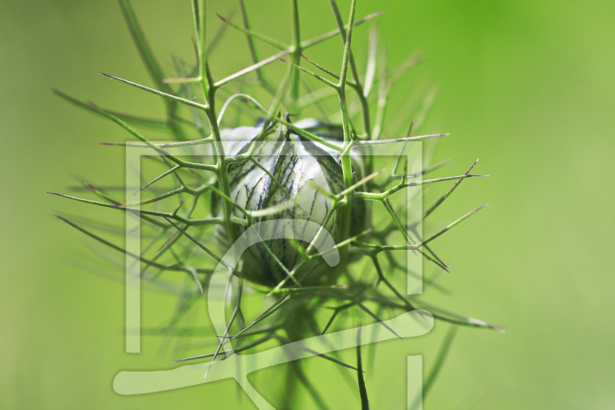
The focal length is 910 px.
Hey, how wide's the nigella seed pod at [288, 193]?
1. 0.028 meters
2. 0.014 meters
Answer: 2.
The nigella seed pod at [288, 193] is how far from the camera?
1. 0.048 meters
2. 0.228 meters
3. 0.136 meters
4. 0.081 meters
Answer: 4.
